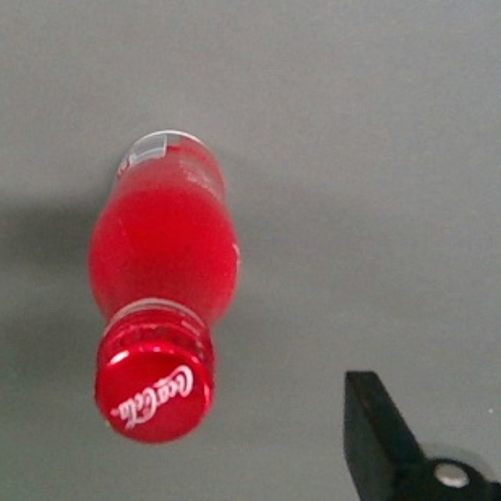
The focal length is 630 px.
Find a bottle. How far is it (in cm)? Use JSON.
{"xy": [164, 250], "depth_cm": 17.5}
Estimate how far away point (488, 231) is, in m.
0.332
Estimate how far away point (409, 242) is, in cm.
33.1
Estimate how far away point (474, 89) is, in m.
0.314
